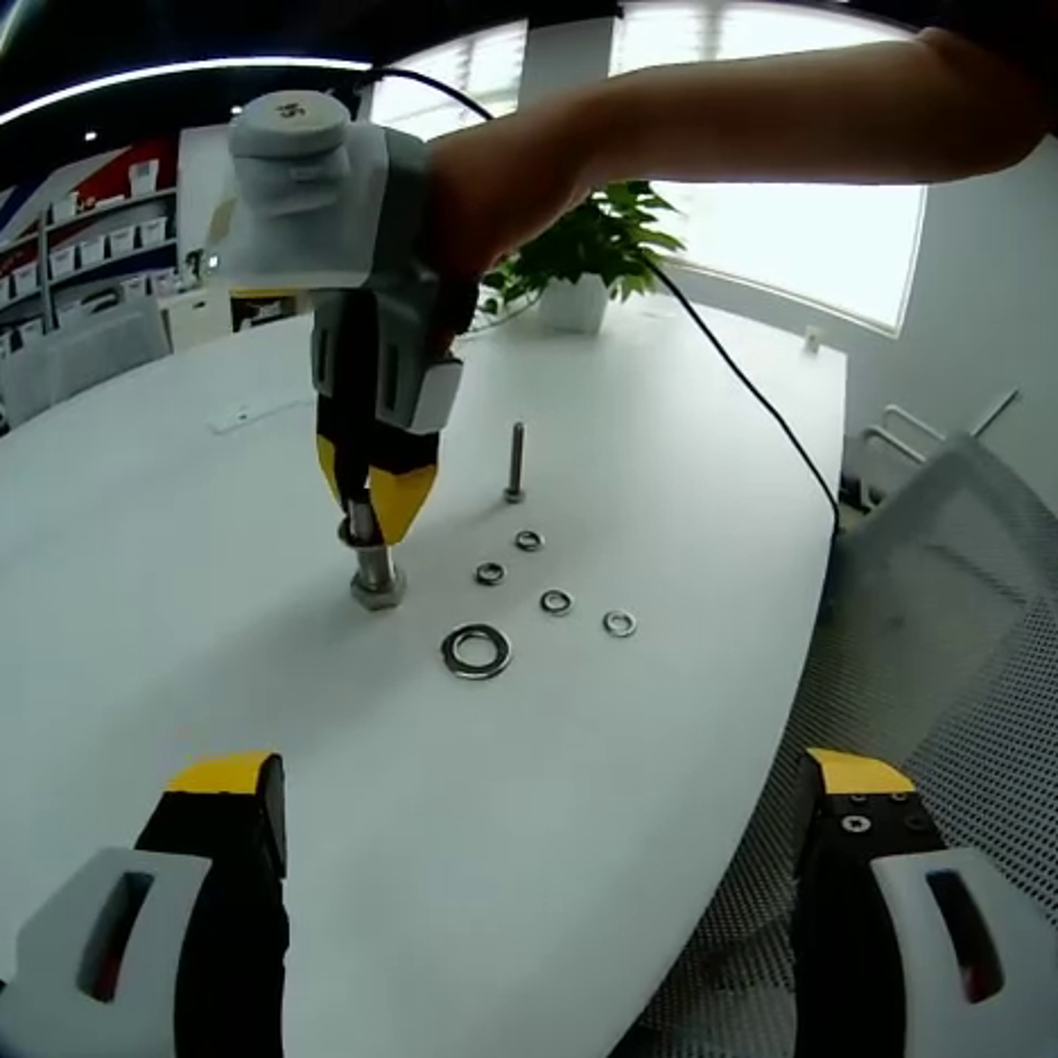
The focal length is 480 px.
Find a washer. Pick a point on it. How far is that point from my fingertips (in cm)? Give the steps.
Where the fingertips would meet: pixel (537, 779), depth ~ 11.6 cm
Washer: pixel (478, 631), depth ~ 25.1 cm
Forward = object depth - fingertip depth = 25.1 - 11.6 = 13.5 cm
Right of the fingertips ~ -2.8 cm
Down from the fingertips ~ -1.8 cm
Distance = sqrt(forward**2 + right**2 + down**2) = sqrt(13.5**2 + (-2.8)**2 + (-1.8)**2) = 13.9 cm
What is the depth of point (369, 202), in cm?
11.5
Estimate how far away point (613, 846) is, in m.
0.16
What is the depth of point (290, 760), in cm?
17.9
